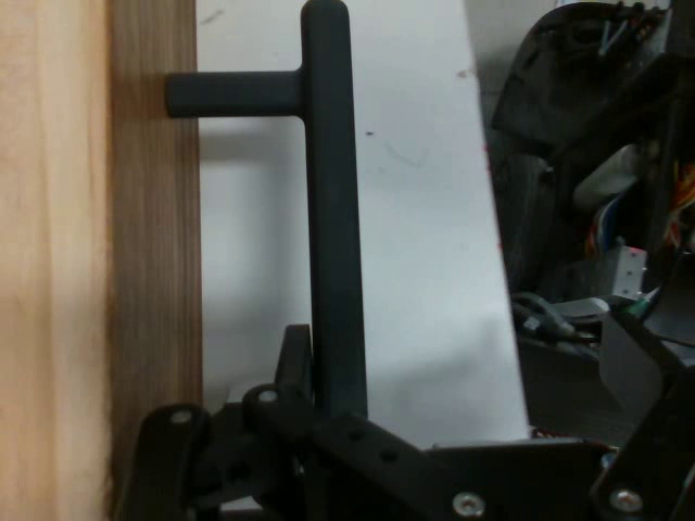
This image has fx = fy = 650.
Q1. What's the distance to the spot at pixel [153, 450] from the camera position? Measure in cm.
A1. 11.6 cm

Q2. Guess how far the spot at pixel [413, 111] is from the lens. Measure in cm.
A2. 26.5 cm

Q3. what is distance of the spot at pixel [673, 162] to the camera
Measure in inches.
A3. 21.4 in

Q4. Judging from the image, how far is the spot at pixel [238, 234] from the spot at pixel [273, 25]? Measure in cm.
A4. 8.7 cm

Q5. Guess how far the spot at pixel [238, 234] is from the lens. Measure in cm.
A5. 25.4 cm

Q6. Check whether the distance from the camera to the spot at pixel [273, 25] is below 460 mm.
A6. Yes

